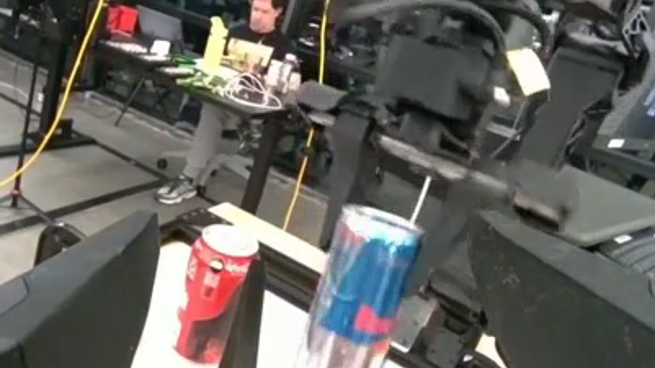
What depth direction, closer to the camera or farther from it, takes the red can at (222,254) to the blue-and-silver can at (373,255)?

Closer.

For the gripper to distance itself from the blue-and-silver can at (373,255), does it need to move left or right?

Left.

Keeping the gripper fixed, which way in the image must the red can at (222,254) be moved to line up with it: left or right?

Right.

